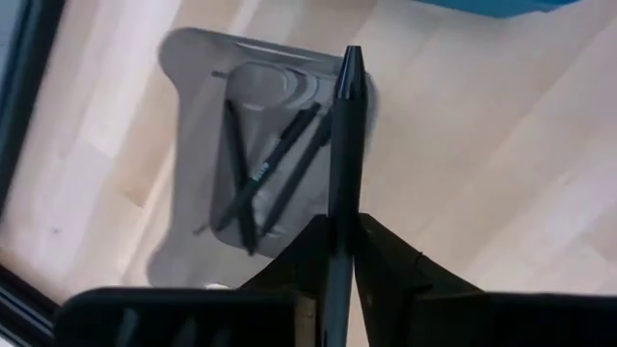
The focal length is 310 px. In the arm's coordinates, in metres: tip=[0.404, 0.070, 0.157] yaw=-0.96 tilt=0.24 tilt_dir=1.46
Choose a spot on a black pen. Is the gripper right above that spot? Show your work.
Black pen: pixel (346, 145)
Spot straight below the gripper: (340, 230)
Gap right in the image ~ 0.002 m
Gap up in the image ~ 0.030 m
Image right, in the arm's axes = (cos(yaw), sin(yaw)) = (cos(-0.96), sin(-0.96)) = (0.574, -0.819)
Image up, in the arm's axes = (-sin(yaw), cos(yaw)) = (0.819, 0.574)
Move = gap right * image right + gap up * image up = 0.002 * (0.574, -0.819) + 0.030 * (0.819, 0.574) = (0.026, 0.016) m
Target = tip + move = (0.404, 0.070) + (0.026, 0.016) = (0.430, 0.086) m
Length of the move = sqrt(0.026**2 + 0.016**2) = 0.031 m
Lined up (within 0.02 m)? 0.031 >= 0.02, so no
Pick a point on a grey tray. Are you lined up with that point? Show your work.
Grey tray: pixel (194, 136)
Spot straight below the gripper: (340, 230)
Gap right in the image ~ -0.131 m
Gap up in the image ~ 0.024 m
Image right, in the arm's axes = (cos(yaw), sin(yaw)) = (cos(-0.96), sin(-0.96)) = (0.574, -0.819)
Image up, in the arm's axes = (-sin(yaw), cos(yaw)) = (0.819, 0.574)
Move = gap right * image right + gap up * image up = -0.131 * (0.574, -0.819) + 0.024 * (0.819, 0.574) = (-0.056, 0.121) m
Target = tip + move = (0.404, 0.070) + (-0.056, 0.121) = (0.348, 0.191) m
Length of the move = sqrt((-0.056)**2 + 0.121**2) = 0.133 m
Lined up (within 0.02 m)? 0.133 >= 0.02, so no
